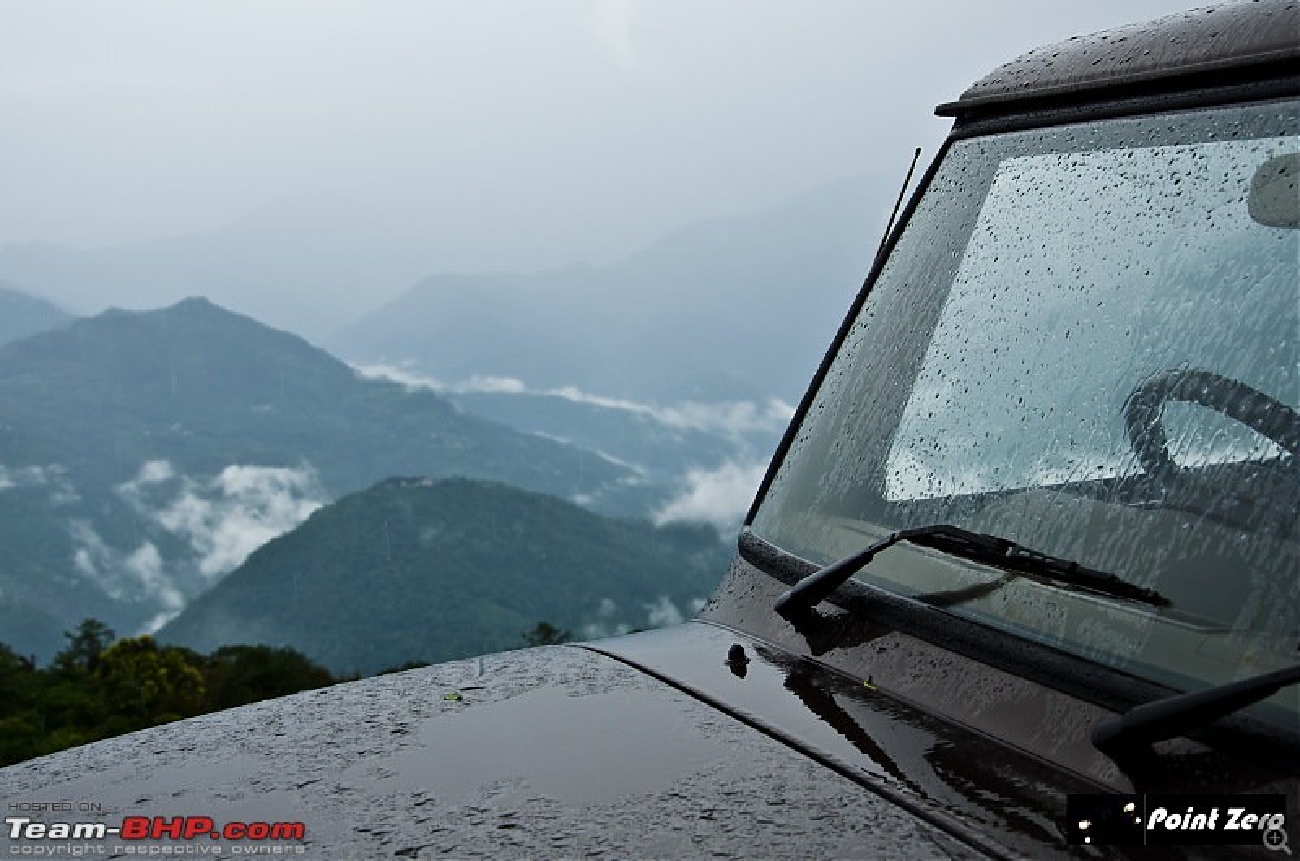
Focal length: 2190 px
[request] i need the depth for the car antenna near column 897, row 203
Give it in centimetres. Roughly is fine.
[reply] 262 centimetres
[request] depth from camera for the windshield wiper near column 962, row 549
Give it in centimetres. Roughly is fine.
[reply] 233 centimetres
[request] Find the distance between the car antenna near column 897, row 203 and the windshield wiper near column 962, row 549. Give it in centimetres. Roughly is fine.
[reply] 49 centimetres
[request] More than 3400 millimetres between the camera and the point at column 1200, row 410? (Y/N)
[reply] N
